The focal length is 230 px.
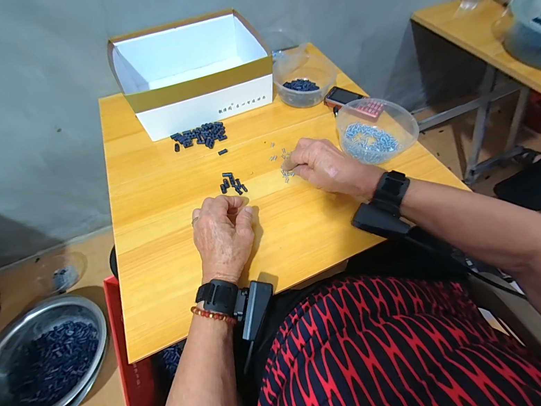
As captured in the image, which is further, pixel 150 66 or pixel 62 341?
pixel 62 341

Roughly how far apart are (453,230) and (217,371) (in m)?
0.324

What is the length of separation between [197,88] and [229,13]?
0.804 ft

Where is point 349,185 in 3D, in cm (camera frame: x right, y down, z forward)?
(11.8, -2.6, 35.3)

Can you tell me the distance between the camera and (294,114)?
54.9 centimetres

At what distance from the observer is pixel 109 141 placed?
517mm

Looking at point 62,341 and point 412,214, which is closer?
point 412,214

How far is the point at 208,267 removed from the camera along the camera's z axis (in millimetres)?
307

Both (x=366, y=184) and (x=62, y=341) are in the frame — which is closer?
(x=366, y=184)

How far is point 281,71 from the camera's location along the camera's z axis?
2.093ft

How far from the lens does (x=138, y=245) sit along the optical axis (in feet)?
1.237

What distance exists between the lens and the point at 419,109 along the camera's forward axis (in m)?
1.268

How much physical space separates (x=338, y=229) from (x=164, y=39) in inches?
23.50

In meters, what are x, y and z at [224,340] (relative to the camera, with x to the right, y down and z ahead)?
(-0.054, 0.161, 0.276)

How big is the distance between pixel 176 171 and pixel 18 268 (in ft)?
3.087

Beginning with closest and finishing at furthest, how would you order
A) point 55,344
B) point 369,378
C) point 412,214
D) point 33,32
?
point 369,378
point 412,214
point 33,32
point 55,344

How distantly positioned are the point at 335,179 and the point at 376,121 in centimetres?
25.3

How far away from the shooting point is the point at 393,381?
20.2cm

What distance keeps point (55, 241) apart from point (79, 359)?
49.0 centimetres

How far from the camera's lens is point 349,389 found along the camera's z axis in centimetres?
21.0

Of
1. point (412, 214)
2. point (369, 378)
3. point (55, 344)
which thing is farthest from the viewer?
point (55, 344)

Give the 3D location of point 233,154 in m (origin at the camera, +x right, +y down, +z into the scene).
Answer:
(-0.075, -0.100, 0.480)

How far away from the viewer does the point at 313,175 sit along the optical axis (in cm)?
38.0
